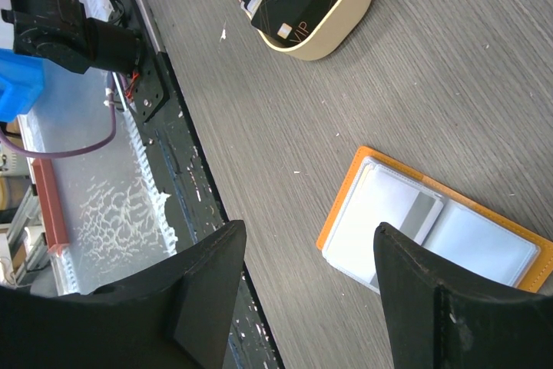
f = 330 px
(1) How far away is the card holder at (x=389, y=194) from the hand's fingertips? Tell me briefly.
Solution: Estimated at 11.6 centimetres.
